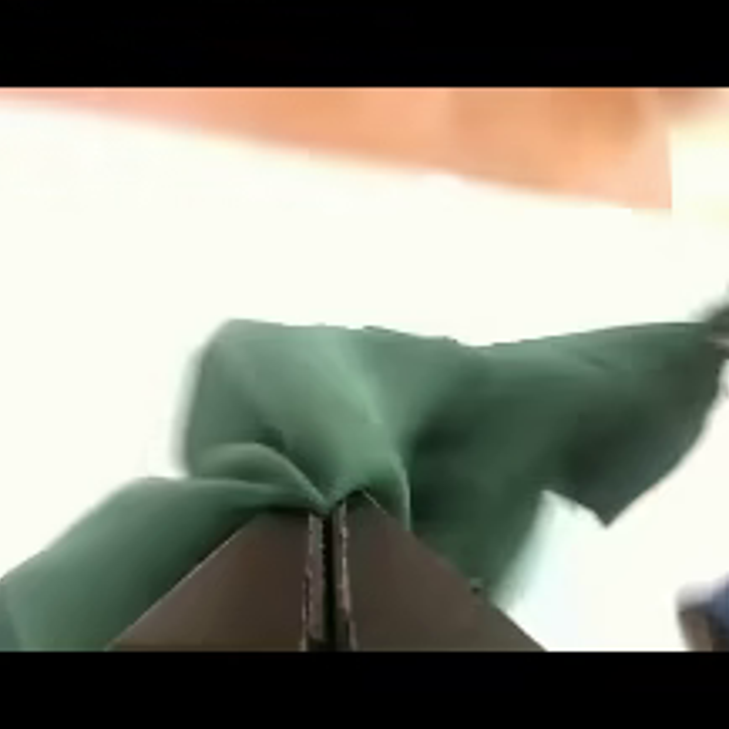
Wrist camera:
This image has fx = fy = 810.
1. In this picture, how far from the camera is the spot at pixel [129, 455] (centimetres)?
Around 55.2 cm.
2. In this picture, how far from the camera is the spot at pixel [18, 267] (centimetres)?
Around 55.2 cm.
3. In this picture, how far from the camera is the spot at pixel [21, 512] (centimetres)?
Around 49.3 cm.
